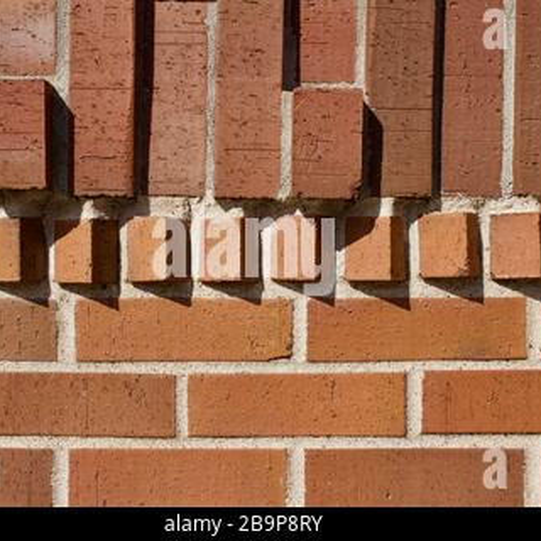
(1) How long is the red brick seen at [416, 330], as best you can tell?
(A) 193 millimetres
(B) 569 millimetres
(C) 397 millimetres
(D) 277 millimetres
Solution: A
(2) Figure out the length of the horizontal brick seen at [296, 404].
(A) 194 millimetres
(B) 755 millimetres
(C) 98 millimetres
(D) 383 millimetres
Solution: A
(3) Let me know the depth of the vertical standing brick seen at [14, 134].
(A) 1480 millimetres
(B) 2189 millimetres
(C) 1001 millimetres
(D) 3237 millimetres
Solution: C
